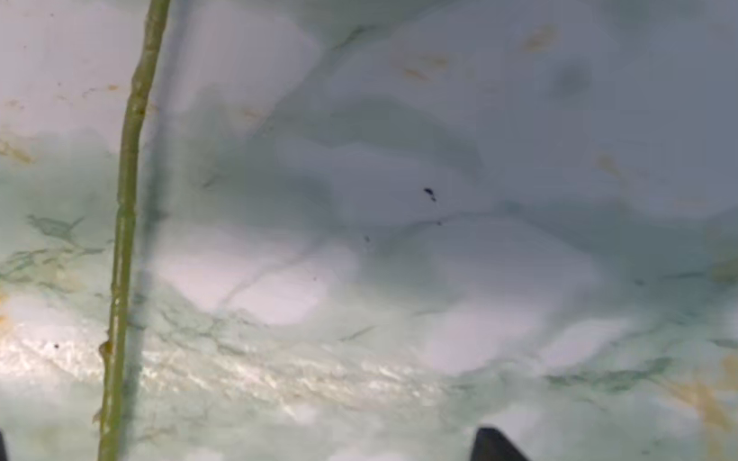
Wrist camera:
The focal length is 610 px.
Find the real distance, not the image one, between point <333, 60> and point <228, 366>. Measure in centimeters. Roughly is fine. ~8 centimeters
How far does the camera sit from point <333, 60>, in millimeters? ~149 millimeters
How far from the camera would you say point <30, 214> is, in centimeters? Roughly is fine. ~15 centimeters
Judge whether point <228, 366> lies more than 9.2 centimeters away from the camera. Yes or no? yes
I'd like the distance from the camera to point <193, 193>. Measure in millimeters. ~152 millimeters
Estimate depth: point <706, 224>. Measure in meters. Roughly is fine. ~0.17 meters
